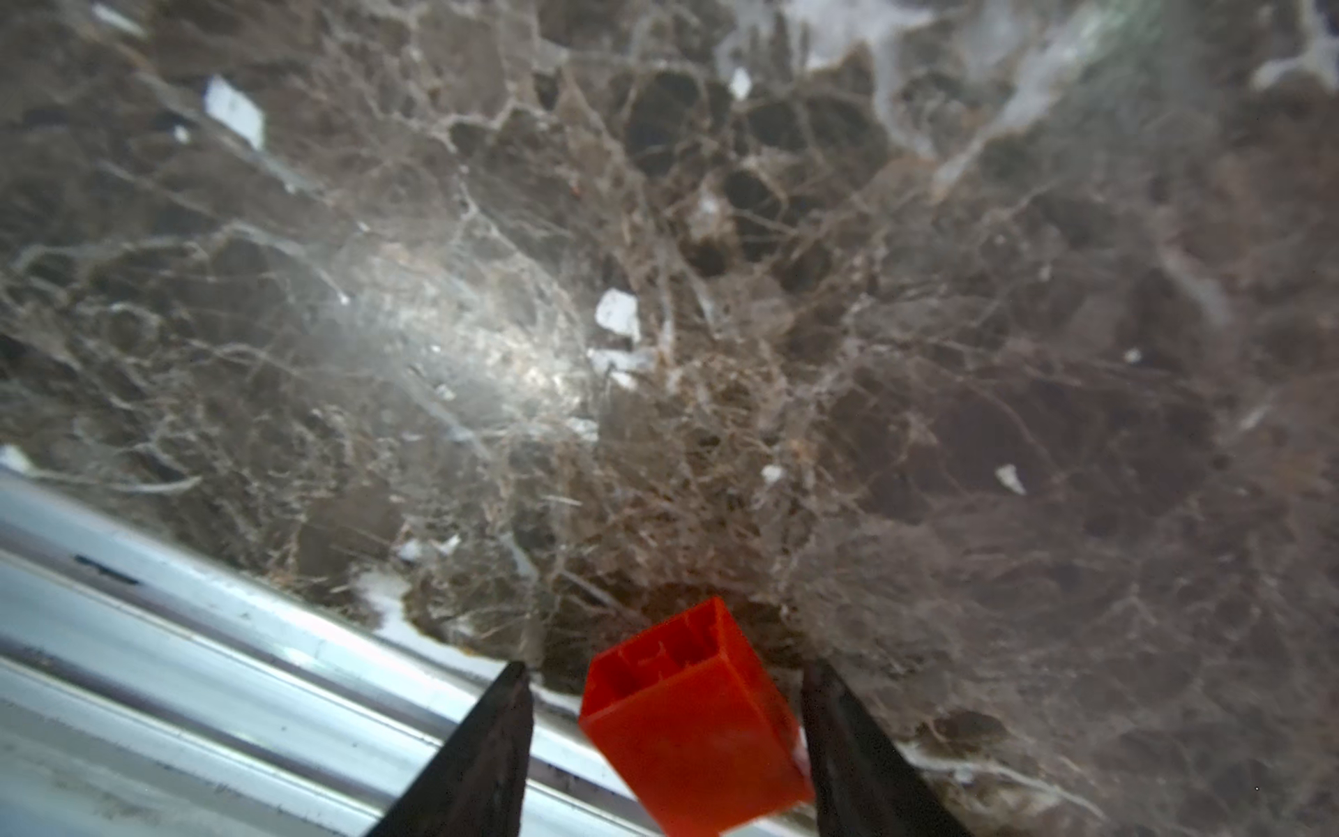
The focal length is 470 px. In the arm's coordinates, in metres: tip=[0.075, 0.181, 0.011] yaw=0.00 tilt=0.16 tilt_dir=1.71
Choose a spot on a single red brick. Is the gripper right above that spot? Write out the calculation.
Single red brick: at (696, 739)
Spot straight below the gripper: (666, 686)
Error right in the image ≈ 0.006 m
Error up in the image ≈ -0.002 m
Image right, in the arm's axes = (cos(yaw), sin(yaw)) = (cos(0.00), sin(0.00)) = (1.000, 0.000)
Image up, in the arm's axes = (-sin(yaw), cos(yaw)) = (0.000, 1.000)
Move = error right · image right + error up · image up = 0.006 · (1.000, 0.000) + (-0.002) · (0.000, 1.000) = (0.006, -0.002) m
Target = tip + move = (0.075, 0.181) + (0.006, -0.002) = (0.081, 0.179) m
Length of the move = √(0.006² + (-0.002)²) = 0.006 m
Lined up (within 0.02 m)? 0.006 < 0.02, so yes
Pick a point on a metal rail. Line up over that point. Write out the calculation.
Metal rail: at (217, 651)
Spot straight below the gripper: (666, 686)
Error right in the image ≈ -0.101 m
Error up in the image ≈ -0.003 m
Image right, in the arm's axes = (cos(yaw), sin(yaw)) = (cos(0.00), sin(0.00)) = (1.000, 0.000)
Image up, in the arm's axes = (-sin(yaw), cos(yaw)) = (0.000, 1.000)
Move = error right · image right + error up · image up = -0.101 · (1.000, 0.000) + (-0.003) · (0.000, 1.000) = (-0.101, -0.003) m
Target = tip + move = (0.075, 0.181) + (-0.101, -0.003) = (-0.026, 0.178) m
Length of the move = √((-0.101)² + (-0.003)²) = 0.101 m
Lined up before moving (within 0.02 m)? 0.101 ≥ 0.02, so no
